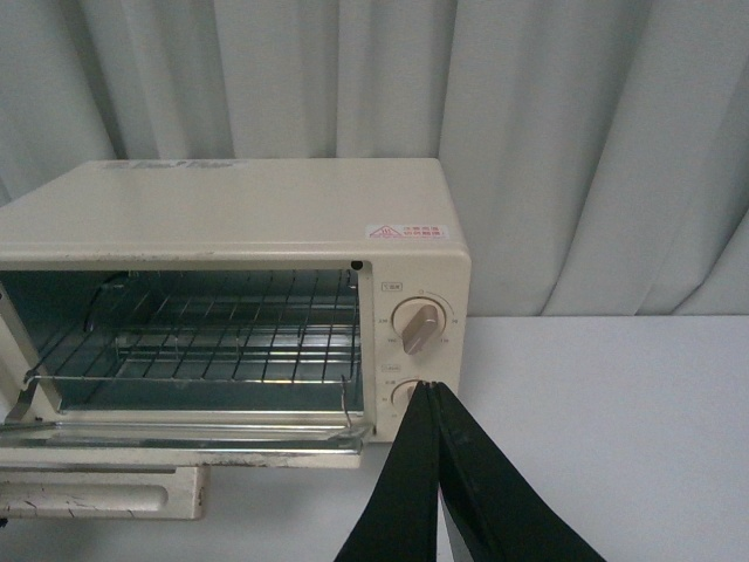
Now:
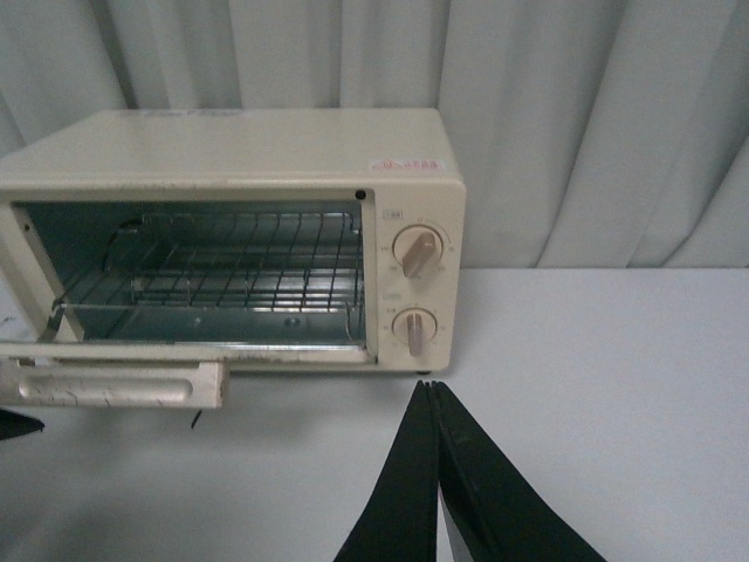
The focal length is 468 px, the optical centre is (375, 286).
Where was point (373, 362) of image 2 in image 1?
[371, 433]
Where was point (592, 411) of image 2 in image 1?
[607, 485]
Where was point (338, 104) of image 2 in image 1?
[335, 154]
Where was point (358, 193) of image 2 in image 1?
[354, 263]
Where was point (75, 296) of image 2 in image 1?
[51, 365]
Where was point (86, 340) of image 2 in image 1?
[61, 411]
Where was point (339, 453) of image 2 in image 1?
[335, 538]
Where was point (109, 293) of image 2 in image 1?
[91, 353]
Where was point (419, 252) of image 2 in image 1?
[420, 328]
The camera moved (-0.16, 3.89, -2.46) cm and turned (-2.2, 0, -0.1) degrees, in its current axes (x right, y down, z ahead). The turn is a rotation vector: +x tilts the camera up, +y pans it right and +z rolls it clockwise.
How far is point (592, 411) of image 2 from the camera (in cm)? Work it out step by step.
Same point in image 1: (607, 485)
Lens distortion: small
Corrected for the turn = (607, 485) rotated by (2.2, 0, 0.1) degrees = (603, 465)
Parallax in y = 465 - 411 = 54 px
Pixels from centre = 465 - 286 = 179 px
Depth = (focal length × move down - pixels from centre × move ahead) / parallax = (468 × 3.89 - 179 × (-2.46)) / 54 = (1820.52 - (-440.34)) / 54 = 2260.86 / 54 = 41.9 cm
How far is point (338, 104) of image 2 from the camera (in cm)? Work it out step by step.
Same point in image 1: (335, 154)
Lens distortion: small
Corrected for the turn = (335, 154) rotated by (2.2, 0, 0.1) degrees = (335, 134)
Parallax in y = 134 - 104 = 30 px
Pixels from centre = 134 - 286 = -152 px
Depth = (focal length × move down - pixels from centre × move ahead) / parallax = (468 × 3.89 - (-152) × (-2.46)) / 30 = (1820.52 - 373.92) / 30 = 1446.6 / 30 = 48.2 cm
